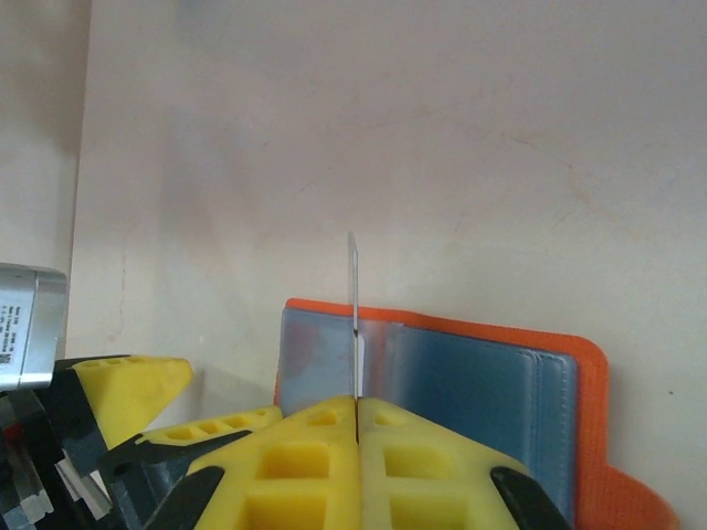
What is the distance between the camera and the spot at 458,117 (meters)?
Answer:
0.155 meters
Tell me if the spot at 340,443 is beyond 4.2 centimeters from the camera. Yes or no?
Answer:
Yes
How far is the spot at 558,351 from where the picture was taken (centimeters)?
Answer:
11.9 centimeters
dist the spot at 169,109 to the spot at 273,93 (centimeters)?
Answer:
15.1 centimeters
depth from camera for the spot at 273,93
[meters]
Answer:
0.242 meters
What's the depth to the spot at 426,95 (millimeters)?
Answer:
166 millimeters
